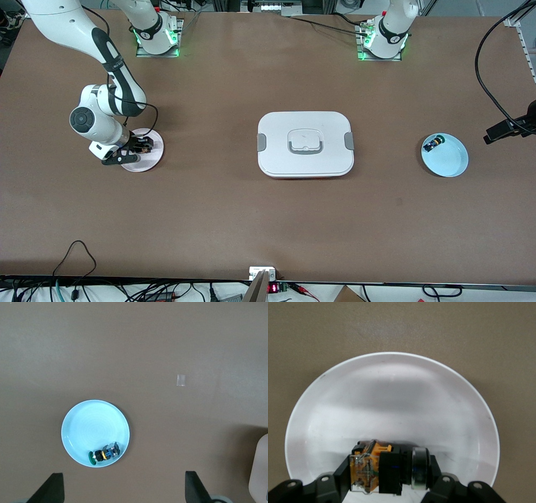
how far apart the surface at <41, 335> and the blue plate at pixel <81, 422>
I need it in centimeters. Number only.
25.8
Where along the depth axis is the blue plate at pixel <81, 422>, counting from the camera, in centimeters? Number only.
56.8
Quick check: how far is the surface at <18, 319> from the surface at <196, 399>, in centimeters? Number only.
52.6
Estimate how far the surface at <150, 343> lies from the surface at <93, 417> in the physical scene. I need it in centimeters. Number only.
25.1
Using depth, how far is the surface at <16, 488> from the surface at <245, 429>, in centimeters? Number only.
66.6
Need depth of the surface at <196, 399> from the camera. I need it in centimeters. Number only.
54.7
